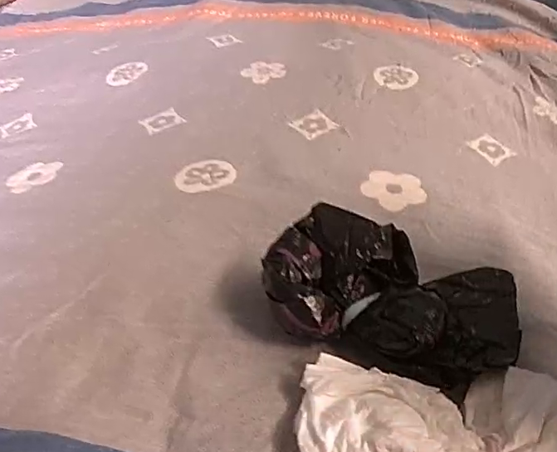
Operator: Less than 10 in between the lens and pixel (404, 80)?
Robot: No.
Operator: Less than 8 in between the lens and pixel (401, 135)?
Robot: No.
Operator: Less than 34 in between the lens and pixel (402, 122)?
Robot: Yes.
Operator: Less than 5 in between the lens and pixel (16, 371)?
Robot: No.
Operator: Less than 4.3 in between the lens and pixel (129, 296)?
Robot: No.
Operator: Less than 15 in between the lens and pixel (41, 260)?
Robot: Yes.
